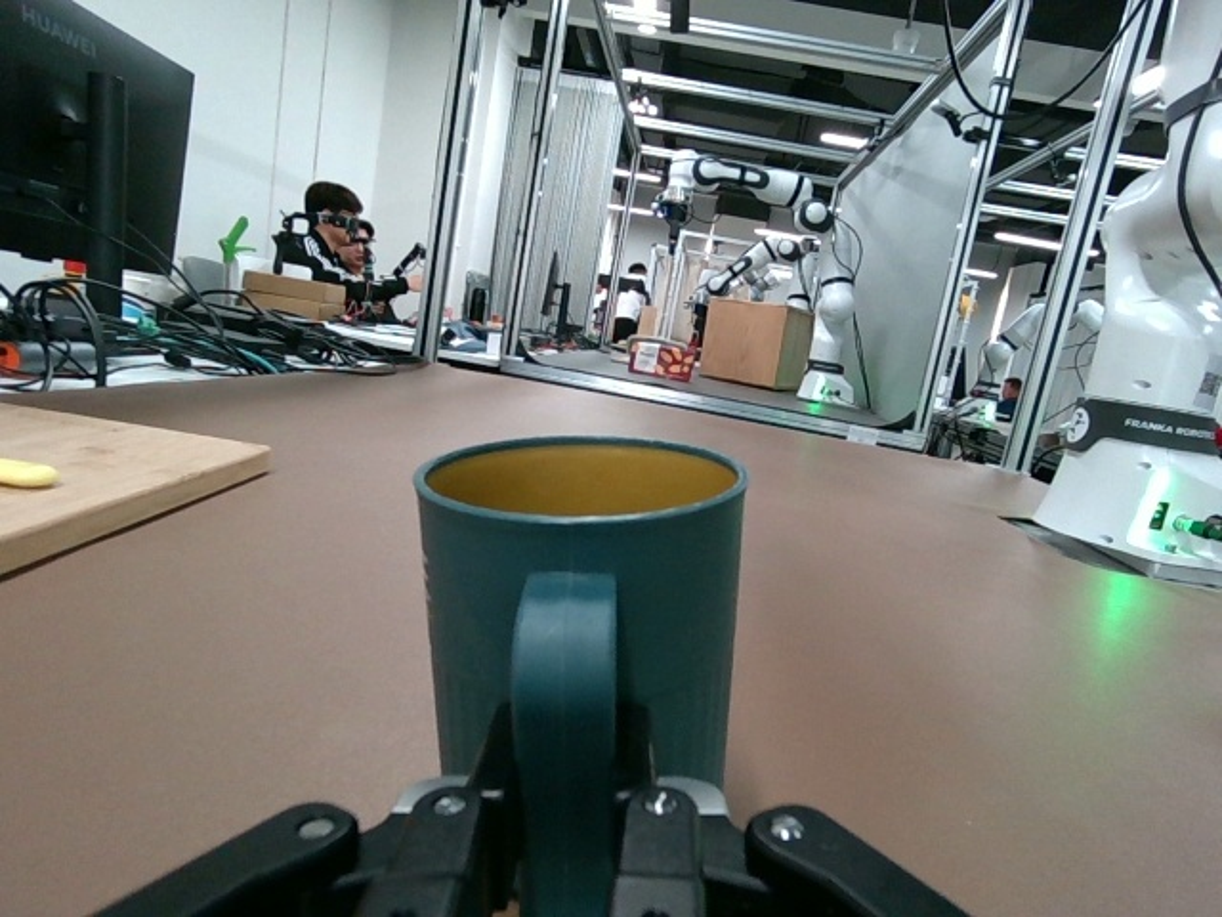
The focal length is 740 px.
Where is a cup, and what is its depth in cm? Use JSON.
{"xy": [583, 553], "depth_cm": 14.8}
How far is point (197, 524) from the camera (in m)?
0.381
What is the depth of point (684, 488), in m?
0.208
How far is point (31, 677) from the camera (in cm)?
22.6
